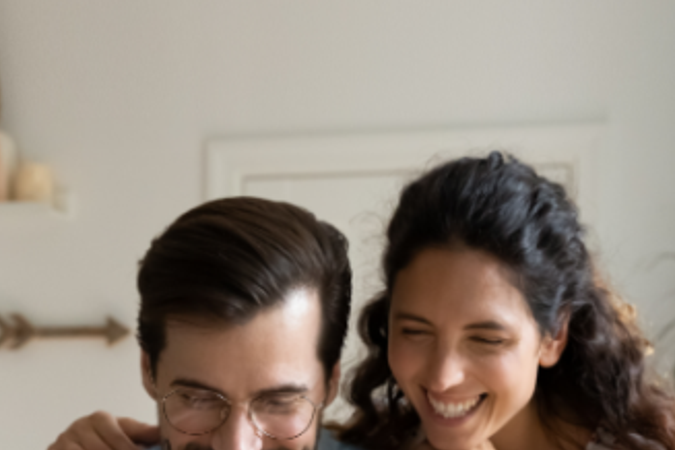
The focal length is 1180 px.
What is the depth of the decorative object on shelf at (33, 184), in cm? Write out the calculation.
Edge pixels: (12, 186), (55, 186)
Actual size ≈ 11.2 cm
Apparent size = 55 − 12 = 43 px
Distance = focal length × actual size ÷ apparent size = 1180 × 11.2 ÷ 43 = 307.3 cm
